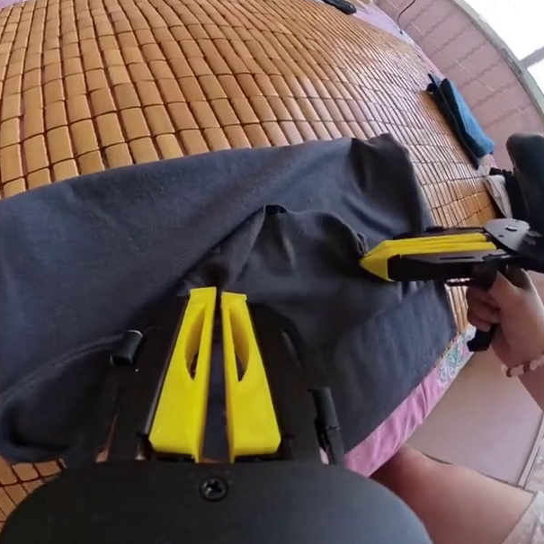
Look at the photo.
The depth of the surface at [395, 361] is 281 mm.
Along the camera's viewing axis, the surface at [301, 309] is 236 mm out.
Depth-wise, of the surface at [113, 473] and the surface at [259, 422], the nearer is the surface at [113, 473].
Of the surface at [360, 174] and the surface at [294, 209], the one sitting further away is the surface at [360, 174].
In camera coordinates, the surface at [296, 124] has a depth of 290 mm.
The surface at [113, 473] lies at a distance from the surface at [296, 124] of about 348 mm.
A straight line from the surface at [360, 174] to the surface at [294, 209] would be 124 mm long.
